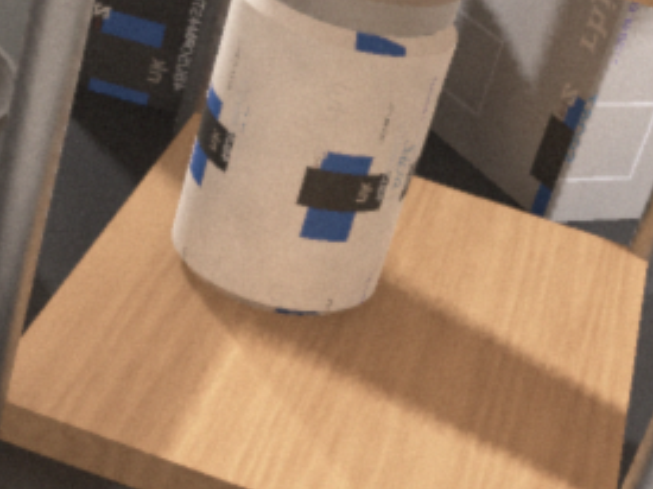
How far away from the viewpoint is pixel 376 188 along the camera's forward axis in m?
0.709

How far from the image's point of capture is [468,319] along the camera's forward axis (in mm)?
768

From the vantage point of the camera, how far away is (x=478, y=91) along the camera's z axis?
3.093ft

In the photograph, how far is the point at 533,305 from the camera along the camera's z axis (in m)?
0.795

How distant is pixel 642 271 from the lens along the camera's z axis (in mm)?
853

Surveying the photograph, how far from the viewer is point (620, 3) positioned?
0.861m

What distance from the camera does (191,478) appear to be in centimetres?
62.2
